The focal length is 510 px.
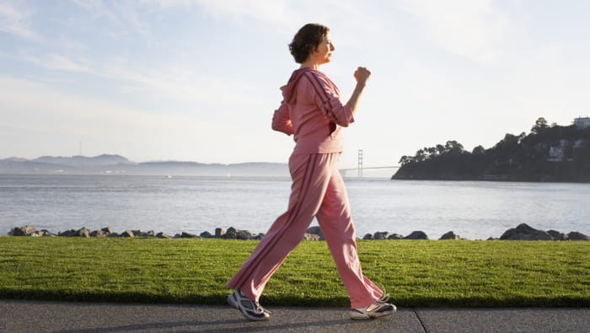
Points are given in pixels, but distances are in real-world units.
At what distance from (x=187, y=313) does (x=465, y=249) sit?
4.90 m

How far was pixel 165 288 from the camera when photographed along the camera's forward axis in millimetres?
4156

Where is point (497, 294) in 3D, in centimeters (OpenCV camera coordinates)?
(159, 100, 397)

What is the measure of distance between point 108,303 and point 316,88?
89.4 inches

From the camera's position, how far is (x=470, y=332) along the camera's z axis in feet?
10.2

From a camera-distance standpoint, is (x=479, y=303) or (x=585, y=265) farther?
(x=585, y=265)

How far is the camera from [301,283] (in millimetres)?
4441

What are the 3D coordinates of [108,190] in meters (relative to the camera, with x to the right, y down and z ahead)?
(-20.11, 2.63, 54.69)

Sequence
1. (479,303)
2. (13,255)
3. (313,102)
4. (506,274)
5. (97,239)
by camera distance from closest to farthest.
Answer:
1. (313,102)
2. (479,303)
3. (506,274)
4. (13,255)
5. (97,239)

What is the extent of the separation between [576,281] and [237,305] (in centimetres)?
316

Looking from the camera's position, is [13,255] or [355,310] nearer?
[355,310]

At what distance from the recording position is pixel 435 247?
25.2 feet

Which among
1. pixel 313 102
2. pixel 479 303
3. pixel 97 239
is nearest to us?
pixel 313 102

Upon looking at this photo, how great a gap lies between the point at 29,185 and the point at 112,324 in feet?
260

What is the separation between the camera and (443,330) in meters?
3.15

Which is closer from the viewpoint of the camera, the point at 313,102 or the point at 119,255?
the point at 313,102

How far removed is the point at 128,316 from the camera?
3424 mm

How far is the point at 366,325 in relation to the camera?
3.24 metres

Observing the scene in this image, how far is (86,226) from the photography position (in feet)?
66.7

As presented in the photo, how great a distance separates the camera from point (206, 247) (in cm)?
759

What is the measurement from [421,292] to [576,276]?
1833 mm

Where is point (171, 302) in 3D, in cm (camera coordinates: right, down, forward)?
(-93, 103, 384)

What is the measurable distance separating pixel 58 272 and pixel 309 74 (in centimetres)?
337
